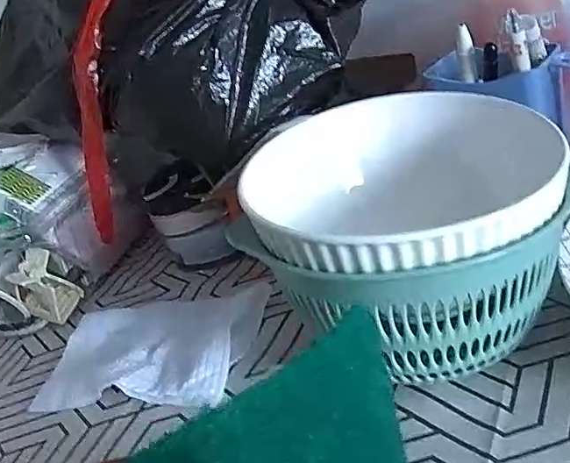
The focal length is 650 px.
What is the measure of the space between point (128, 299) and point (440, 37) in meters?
0.300

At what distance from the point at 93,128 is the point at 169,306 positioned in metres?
0.132

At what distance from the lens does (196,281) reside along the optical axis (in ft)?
1.474

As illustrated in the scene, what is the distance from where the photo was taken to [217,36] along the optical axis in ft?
1.272

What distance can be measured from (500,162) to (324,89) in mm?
150

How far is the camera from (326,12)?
402 millimetres

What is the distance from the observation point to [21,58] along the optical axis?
463mm

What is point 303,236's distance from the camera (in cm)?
23.3

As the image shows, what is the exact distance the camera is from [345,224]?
313 mm

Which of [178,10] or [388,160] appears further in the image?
[178,10]

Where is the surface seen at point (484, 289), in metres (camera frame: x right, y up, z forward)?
(0.073, -0.020, 0.231)

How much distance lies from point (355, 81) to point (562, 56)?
164 mm

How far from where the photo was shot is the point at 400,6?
479 mm

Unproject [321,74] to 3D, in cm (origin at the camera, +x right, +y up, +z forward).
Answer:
(2.0, 9.8, 39.9)

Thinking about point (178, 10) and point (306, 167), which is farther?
point (178, 10)

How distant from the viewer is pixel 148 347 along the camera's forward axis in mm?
383

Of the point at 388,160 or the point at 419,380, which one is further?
the point at 388,160
